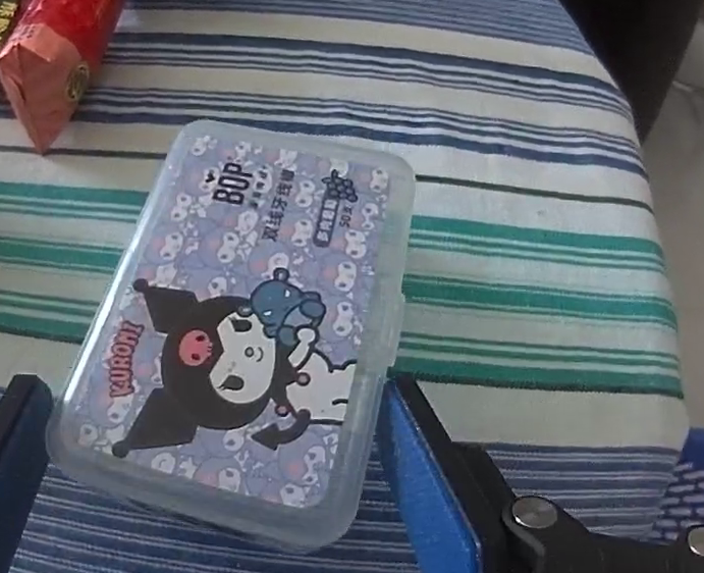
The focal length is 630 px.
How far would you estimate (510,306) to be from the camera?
0.167m

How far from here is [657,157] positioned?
83.8cm

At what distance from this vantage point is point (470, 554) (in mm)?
76

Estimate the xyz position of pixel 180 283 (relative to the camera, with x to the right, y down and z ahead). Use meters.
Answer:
(-0.034, 0.000, 0.121)

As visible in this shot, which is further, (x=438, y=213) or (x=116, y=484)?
(x=438, y=213)

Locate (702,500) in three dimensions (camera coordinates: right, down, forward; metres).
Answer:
(0.285, 0.169, 0.422)

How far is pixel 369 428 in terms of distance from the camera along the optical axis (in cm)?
11.3

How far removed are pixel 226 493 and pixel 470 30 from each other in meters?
0.191

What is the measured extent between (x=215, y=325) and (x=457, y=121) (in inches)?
4.61

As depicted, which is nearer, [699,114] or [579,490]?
[579,490]

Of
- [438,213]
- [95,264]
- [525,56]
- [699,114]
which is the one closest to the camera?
[95,264]

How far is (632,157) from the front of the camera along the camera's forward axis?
0.658 ft

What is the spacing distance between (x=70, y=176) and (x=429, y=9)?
0.148 metres

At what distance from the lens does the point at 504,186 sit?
18.7cm

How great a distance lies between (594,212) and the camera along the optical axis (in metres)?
0.186

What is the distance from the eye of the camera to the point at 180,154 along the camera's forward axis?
0.138 meters

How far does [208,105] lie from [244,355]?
0.106 metres

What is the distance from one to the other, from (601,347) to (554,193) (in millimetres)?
51

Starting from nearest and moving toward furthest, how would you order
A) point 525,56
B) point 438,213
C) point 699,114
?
point 438,213, point 525,56, point 699,114

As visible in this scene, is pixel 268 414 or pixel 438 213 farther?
pixel 438 213

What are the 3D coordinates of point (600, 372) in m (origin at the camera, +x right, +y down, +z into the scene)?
(0.068, 0.024, 0.159)

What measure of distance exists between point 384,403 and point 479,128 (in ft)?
0.372

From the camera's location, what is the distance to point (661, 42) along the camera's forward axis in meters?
0.620
